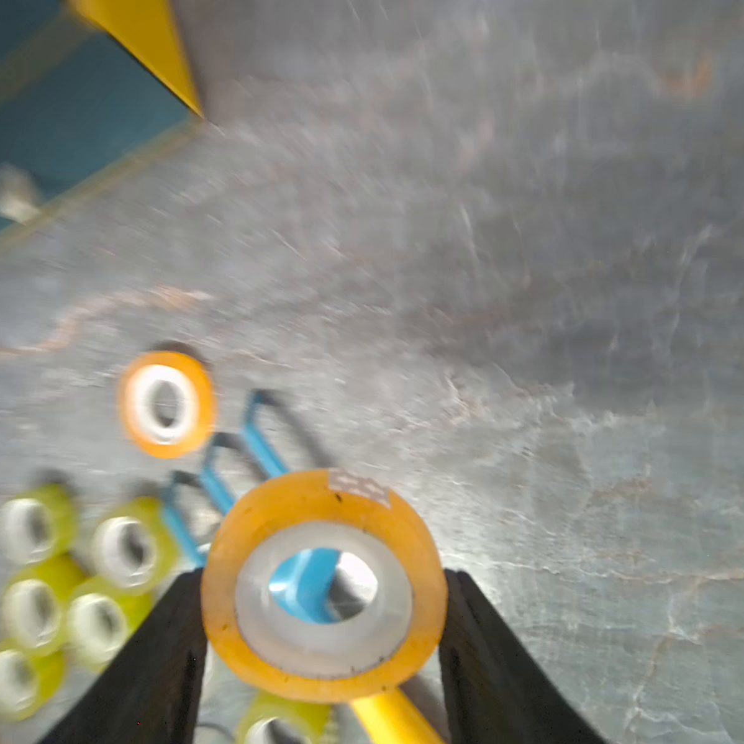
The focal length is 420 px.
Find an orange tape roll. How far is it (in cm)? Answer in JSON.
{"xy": [328, 663], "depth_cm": 8.9}
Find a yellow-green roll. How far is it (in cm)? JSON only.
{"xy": [22, 679], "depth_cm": 26.7}
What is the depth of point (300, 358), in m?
0.21
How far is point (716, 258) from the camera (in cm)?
15.8
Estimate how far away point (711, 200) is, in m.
0.16
